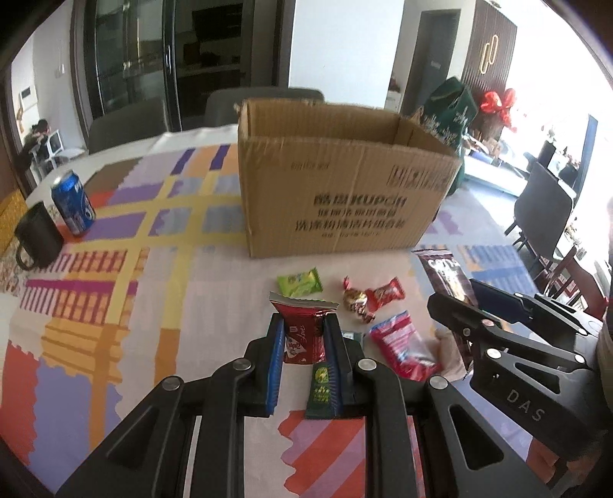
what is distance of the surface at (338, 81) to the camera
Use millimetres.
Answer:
I'd say 1056 millimetres.
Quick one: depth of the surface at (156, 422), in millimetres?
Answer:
The depth is 45 millimetres.
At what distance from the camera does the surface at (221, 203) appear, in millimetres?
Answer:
About 342 millimetres.
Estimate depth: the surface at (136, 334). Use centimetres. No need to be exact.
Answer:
Roughly 20 centimetres.
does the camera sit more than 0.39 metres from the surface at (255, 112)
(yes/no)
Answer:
No
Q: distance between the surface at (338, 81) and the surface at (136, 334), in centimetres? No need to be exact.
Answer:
approx 145 centimetres
